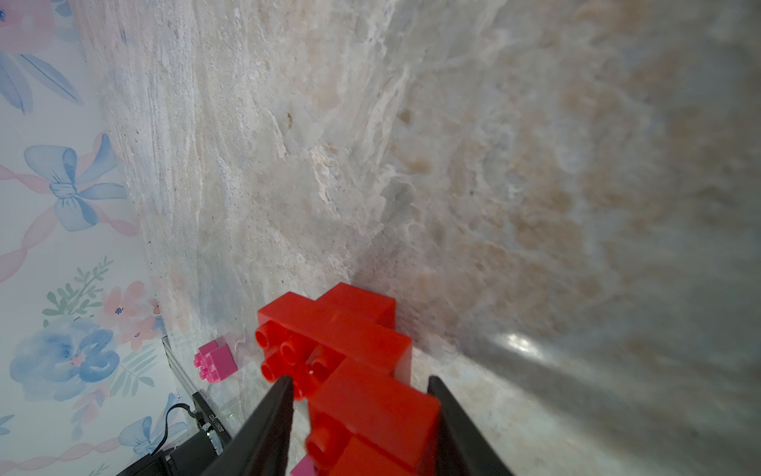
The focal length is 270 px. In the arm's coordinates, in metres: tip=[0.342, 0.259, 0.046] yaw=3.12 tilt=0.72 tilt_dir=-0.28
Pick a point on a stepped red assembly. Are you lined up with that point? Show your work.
Stepped red assembly: at (350, 329)
Where the gripper would land if lowered straight down: (413, 342)
Gap right in the picture ≈ -0.009 m
Gap up in the picture ≈ 0.019 m
Picture right, in the arm's axes = (cos(yaw), sin(yaw)) = (cos(3.12), sin(3.12)) = (-1.000, 0.022)
Picture up, in the arm's axes = (-sin(yaw), cos(yaw)) = (-0.022, -1.000)
Move = gap right · picture right + gap up · picture up = -0.009 · (-1.000, 0.022) + 0.019 · (-0.022, -1.000) = (0.009, -0.019) m
Target = tip + move = (0.342, 0.259) + (0.009, -0.019) = (0.351, 0.240) m
Length of the move = √(0.009² + (-0.019)²) = 0.021 m
Lined up (within 0.02 m)? 0.021 ≥ 0.02, so no
